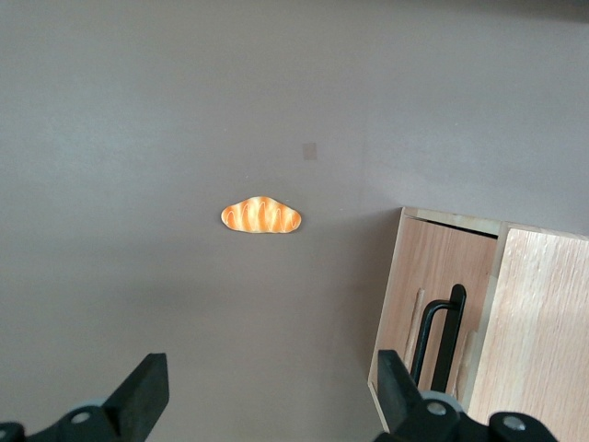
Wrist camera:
- Is the gap between the fingertips and the striped orange bread roll near (260, 216) smaller than 12 inches? Return JSON.
- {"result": false}
